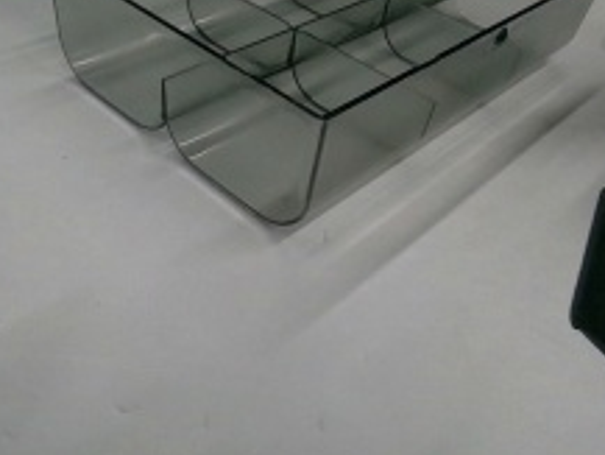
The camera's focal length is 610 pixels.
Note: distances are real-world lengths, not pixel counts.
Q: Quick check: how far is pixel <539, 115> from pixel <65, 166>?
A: 18.5 centimeters
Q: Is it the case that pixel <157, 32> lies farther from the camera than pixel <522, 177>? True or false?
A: false
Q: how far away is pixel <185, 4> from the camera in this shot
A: 25.0 centimeters
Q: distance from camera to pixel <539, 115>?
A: 25.5 centimeters
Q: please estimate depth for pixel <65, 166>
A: 18.6 centimeters
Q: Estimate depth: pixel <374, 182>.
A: 20.6 centimeters
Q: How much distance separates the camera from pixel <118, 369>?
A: 13.8 centimeters
